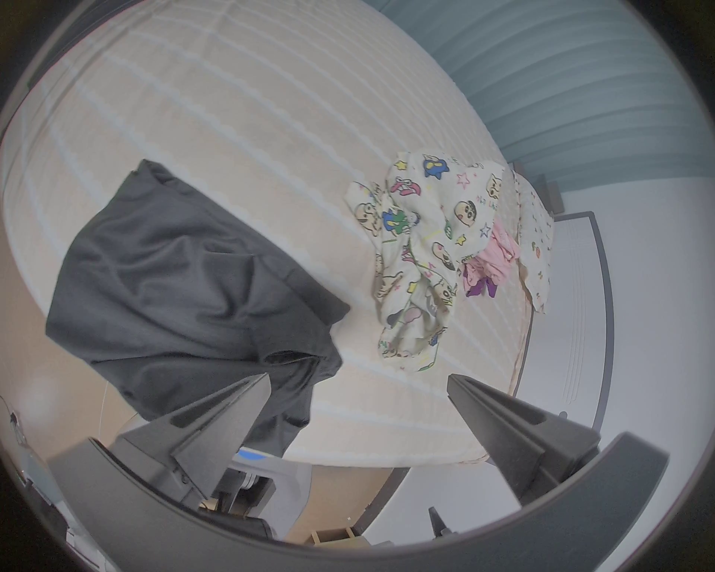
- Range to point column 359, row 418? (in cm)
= 25.7
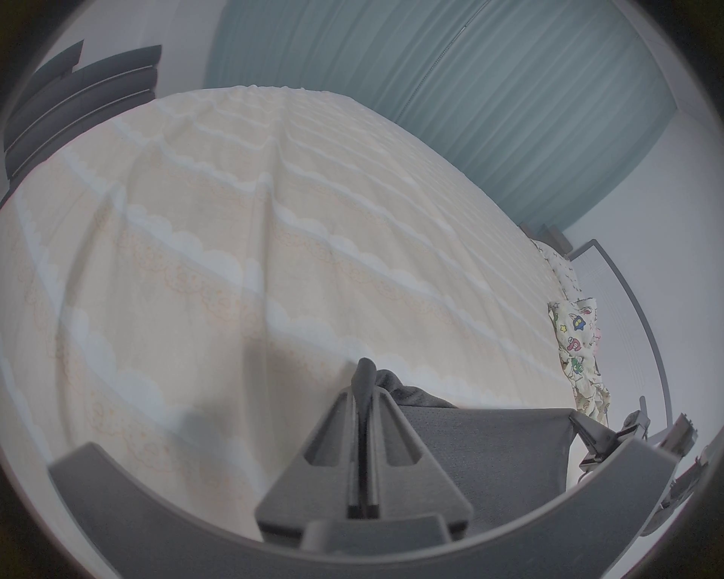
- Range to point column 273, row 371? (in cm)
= 8.3
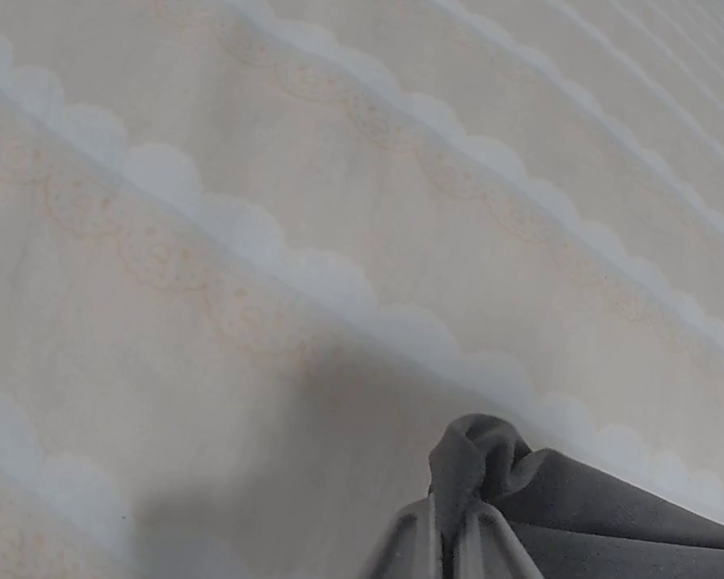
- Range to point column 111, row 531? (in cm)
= 8.3
